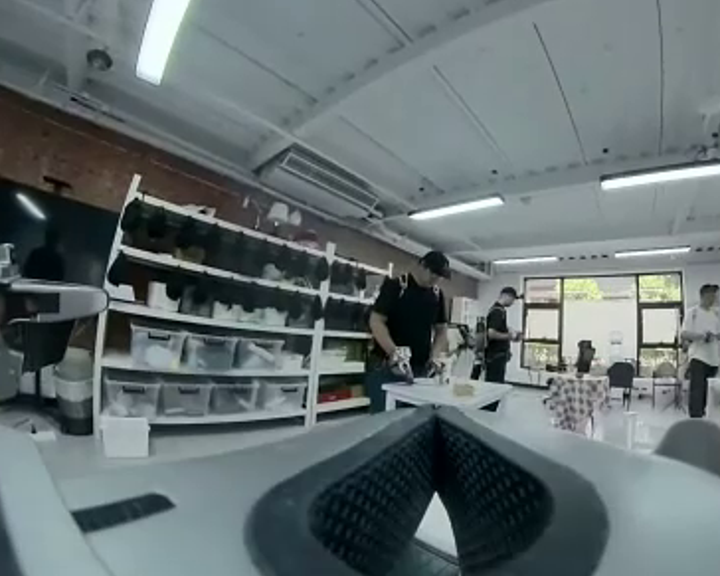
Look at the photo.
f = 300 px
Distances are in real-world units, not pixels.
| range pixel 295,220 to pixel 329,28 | 6.6 ft |
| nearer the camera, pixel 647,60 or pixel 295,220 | pixel 647,60 |
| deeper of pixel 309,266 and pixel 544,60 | pixel 309,266 |
